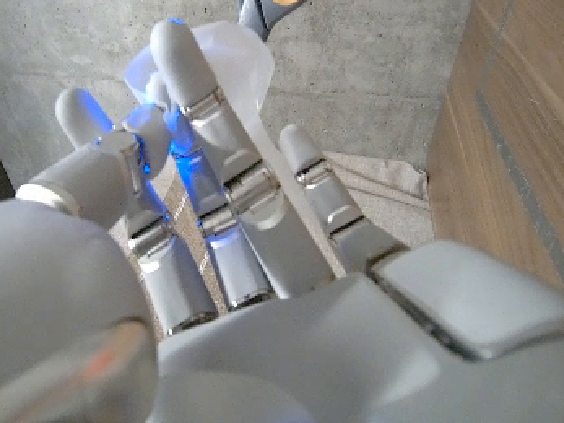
The picture puts the surface at x=65, y=148 at a depth of 119 cm.
The picture puts the surface at x=91, y=36 at a depth of 95 cm.
The picture puts the surface at x=347, y=130 at a depth of 98 cm.
The picture puts the surface at x=251, y=205 at a depth of 11 cm.
The picture puts the surface at x=416, y=132 at a depth of 96 cm.
The picture puts the surface at x=561, y=85 at a depth of 42 cm.
